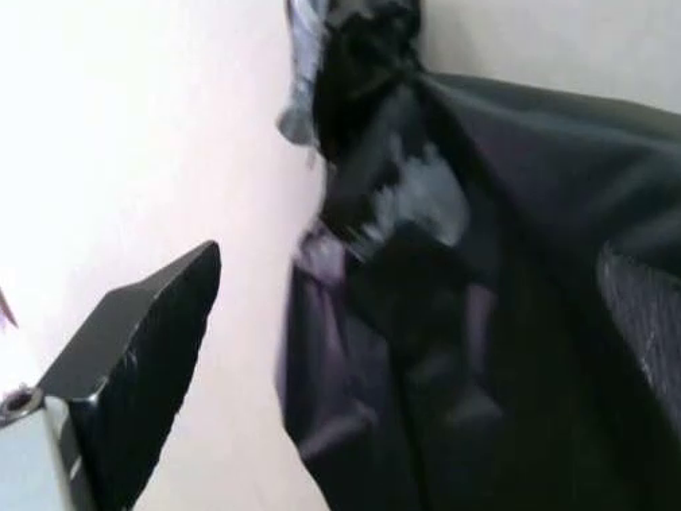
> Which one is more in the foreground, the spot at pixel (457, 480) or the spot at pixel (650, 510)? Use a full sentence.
In the depth comparison of the spot at pixel (457, 480) and the spot at pixel (650, 510), the closer one is the spot at pixel (650, 510).
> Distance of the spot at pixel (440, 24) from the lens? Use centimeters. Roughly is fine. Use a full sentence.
Relative to the camera, the spot at pixel (440, 24) sits at a depth of 20cm.
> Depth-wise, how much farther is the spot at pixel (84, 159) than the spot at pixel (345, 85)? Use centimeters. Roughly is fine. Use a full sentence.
How much farther the spot at pixel (84, 159) is than the spot at pixel (345, 85) from the camera: 23cm.
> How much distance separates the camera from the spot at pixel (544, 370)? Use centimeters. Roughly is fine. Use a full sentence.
Relative to the camera, the spot at pixel (544, 370) sits at a depth of 18cm.
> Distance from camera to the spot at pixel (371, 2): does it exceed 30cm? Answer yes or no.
no
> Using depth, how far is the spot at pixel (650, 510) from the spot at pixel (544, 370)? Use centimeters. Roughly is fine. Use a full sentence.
The direct distance between the spot at pixel (650, 510) and the spot at pixel (544, 370) works out to 6cm.
